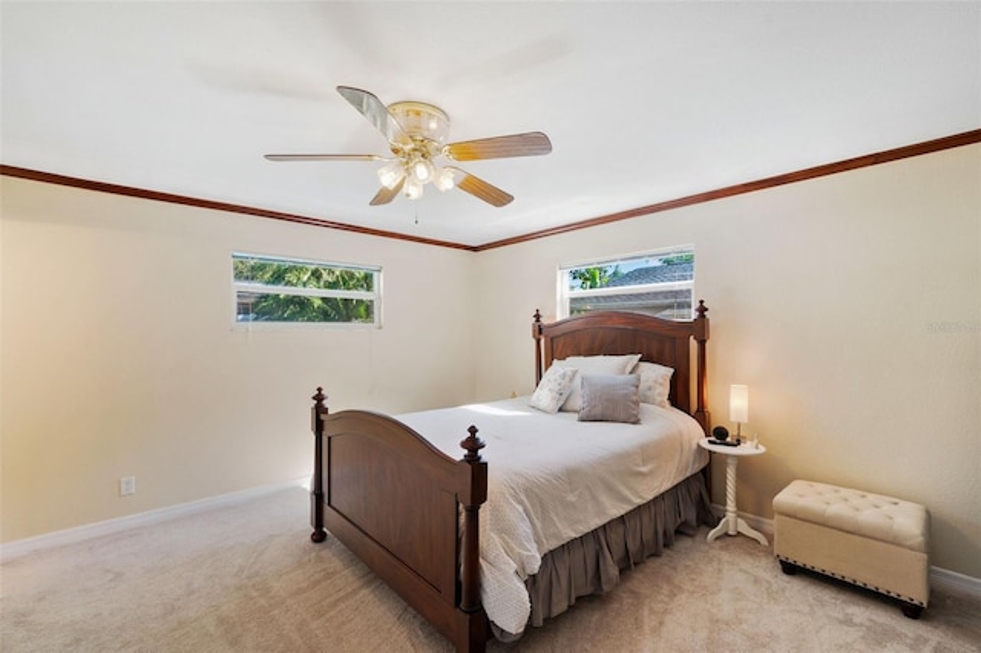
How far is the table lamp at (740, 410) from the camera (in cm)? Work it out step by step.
Endpoints: (738, 383), (738, 443)
True size ≈ 38.3 cm
Apparent size = 443 − 383 = 60 px
Focal length ≈ 440 px
Distance = focal length × true size / apparent size = 440 × 38.3 / 60 = 280.9 cm
